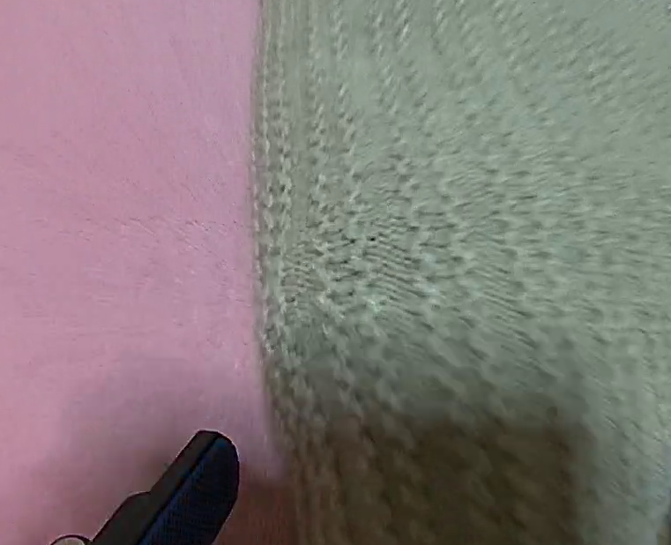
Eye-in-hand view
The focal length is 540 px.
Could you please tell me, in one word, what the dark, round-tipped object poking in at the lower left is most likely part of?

Gripper

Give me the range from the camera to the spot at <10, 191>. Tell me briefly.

Looks like 0.137 m.

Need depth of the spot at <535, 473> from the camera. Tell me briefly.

Roughly 0.096 m.

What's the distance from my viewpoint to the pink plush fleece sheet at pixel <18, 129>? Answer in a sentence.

Its depth is about 0.145 m.

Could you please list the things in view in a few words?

Green knitted fabric, pink fabric, dark gripper finger

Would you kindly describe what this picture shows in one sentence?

A close-up view shows a grayish-green knitted fabric lying beside a soft pink fabric, with a dark gripper finger at the lower left and a shadow across the bottom.

